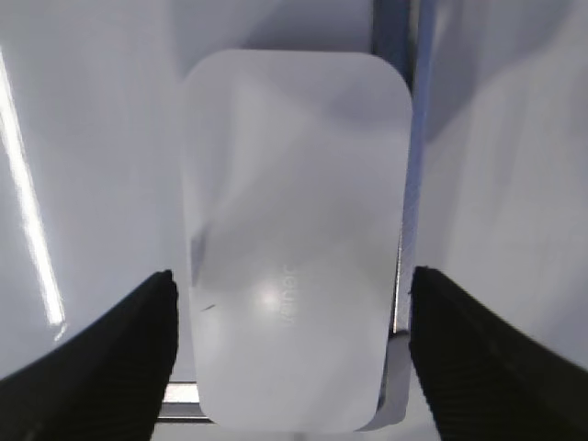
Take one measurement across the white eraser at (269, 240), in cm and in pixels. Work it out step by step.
Real size: about 6.0 cm
Edges: (188, 238), (397, 244)
Size in pixels = sqrt((397 - 188)^2 + (244 - 238)^2) = 209 px
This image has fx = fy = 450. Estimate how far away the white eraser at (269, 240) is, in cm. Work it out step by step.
Depth = focal length * real size / size in pixels = 450 * 6.0 / 209 = 12.9 cm
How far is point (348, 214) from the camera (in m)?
0.126
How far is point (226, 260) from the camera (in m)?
0.132
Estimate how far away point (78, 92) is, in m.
0.148
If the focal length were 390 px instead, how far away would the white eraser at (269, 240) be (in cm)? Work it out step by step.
Depth = focal length * real size / size in pixels = 390 * 6.0 / 209 = 11.2 cm
